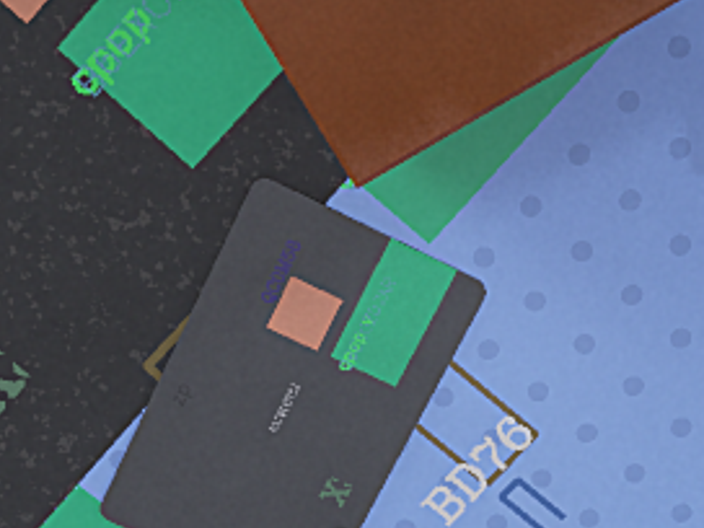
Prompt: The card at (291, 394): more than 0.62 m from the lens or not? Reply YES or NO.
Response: NO.

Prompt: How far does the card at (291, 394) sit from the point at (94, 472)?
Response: 0.048 m.

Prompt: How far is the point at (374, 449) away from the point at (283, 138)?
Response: 0.070 m.

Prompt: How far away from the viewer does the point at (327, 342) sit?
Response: 0.257 m.

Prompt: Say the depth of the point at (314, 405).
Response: 0.261 m.

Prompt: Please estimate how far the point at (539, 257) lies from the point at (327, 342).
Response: 0.048 m.

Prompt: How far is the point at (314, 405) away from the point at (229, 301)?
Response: 0.029 m.

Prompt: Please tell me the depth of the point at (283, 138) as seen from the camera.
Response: 0.248 m.

